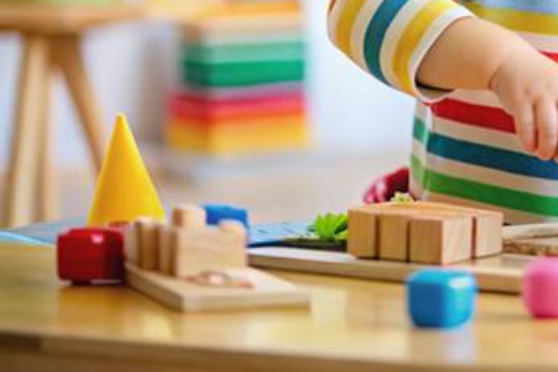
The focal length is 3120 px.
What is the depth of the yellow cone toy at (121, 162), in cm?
191.3
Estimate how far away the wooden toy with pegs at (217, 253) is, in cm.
171.2
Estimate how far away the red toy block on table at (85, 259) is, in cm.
174.3
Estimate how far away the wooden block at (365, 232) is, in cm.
178.6
